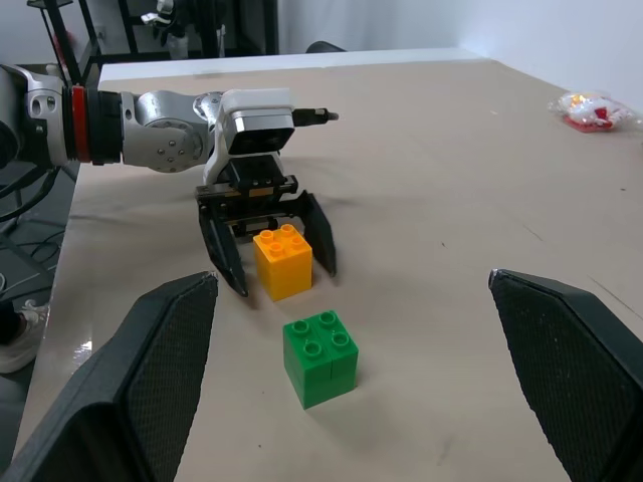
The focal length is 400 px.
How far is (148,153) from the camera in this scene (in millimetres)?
318

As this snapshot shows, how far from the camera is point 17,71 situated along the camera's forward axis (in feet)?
0.897

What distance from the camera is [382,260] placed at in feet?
1.029

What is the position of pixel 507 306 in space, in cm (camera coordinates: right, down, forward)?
(4.5, 1.6, 9.3)

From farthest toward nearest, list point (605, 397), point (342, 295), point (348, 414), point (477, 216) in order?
point (477, 216)
point (342, 295)
point (348, 414)
point (605, 397)

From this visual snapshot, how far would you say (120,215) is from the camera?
0.350 metres

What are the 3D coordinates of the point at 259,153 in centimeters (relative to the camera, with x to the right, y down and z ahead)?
(-4.2, -6.5, 29.4)

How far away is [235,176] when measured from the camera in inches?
11.33

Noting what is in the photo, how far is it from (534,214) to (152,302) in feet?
1.292

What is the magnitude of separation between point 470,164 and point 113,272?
38.5 centimetres

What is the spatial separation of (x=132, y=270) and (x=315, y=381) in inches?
6.83

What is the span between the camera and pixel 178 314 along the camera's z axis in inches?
2.96

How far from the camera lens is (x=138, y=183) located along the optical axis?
0.394 meters

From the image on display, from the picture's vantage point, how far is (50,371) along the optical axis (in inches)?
9.05

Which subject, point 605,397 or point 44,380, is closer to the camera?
point 605,397

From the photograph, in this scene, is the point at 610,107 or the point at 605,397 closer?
the point at 605,397

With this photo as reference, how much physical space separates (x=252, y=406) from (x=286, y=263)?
0.091 metres

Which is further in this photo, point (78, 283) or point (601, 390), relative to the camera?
point (78, 283)

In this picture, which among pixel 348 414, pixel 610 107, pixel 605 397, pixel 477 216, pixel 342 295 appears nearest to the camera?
pixel 605 397

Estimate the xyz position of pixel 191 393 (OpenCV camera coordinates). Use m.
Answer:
(-0.026, 0.031, 0.081)

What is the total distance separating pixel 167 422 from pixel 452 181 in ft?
1.330

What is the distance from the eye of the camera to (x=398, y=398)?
22.3 cm

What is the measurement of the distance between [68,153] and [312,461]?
0.275m
